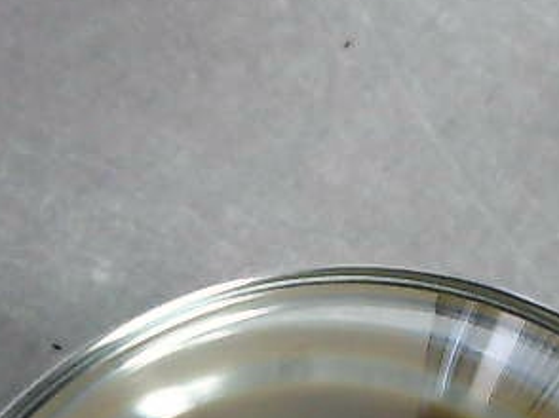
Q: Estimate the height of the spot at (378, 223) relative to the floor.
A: It's 0.0 centimeters up.
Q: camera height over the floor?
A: The camera is at 30.8 centimeters.
